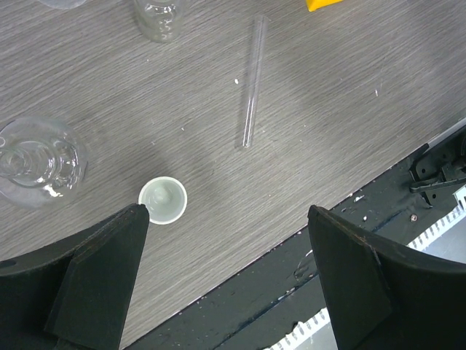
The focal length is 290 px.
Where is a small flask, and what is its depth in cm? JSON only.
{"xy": [159, 17], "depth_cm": 25.1}
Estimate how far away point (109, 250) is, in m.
0.102
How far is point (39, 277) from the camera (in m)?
0.065
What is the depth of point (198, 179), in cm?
31.5
